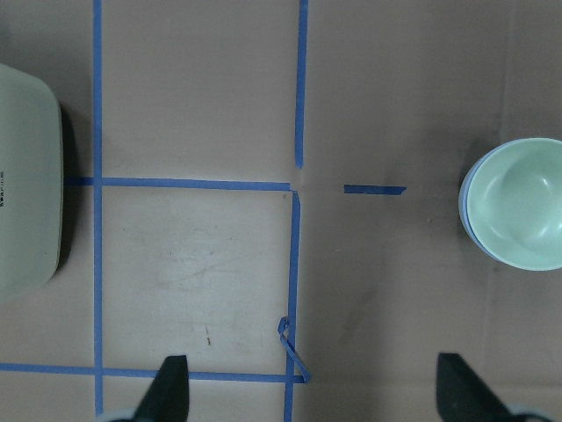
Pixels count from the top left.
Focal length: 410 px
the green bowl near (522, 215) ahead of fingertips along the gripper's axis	31.8cm.
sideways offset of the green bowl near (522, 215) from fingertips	Right 26.7cm.
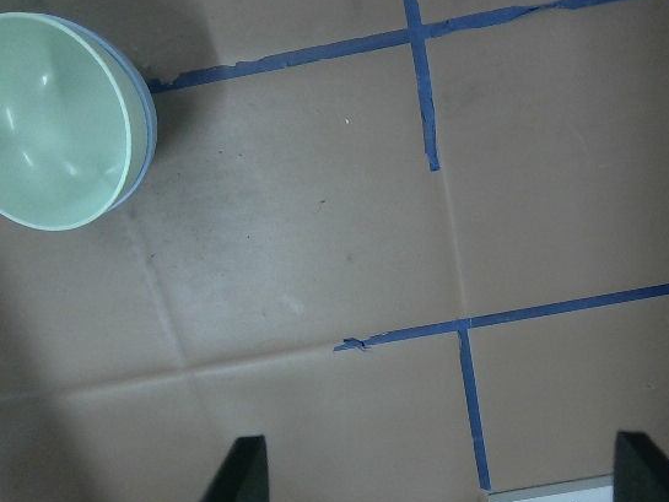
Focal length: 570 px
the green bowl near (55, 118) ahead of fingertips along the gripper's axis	26.7cm.
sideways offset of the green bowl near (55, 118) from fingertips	Left 26.1cm.
